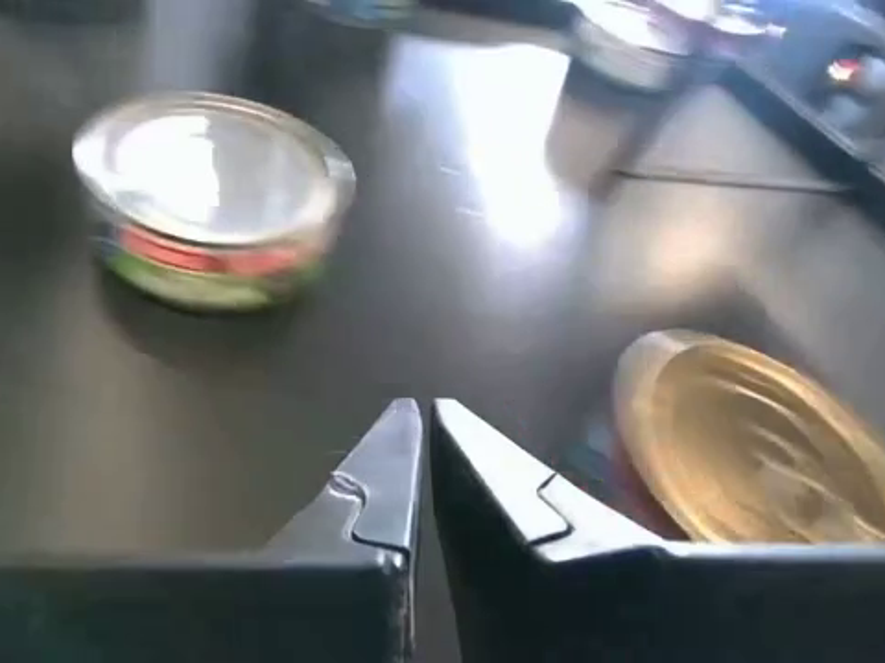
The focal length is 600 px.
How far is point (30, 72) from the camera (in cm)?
27.3
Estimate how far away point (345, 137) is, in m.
0.301
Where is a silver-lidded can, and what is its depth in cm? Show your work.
Position in the image: (220, 183)
Edges: (78, 172), (336, 229)
Size in the image = √((336 − 78)² + (229 − 172)²) = 264 px
Physical size ≈ 8.4 cm
Depth = focal length × physical size / size in the image = 600 × 8.4 / 264 = 19.1 cm
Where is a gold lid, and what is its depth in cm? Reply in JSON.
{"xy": [764, 466], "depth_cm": 15.8}
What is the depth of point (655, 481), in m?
0.145
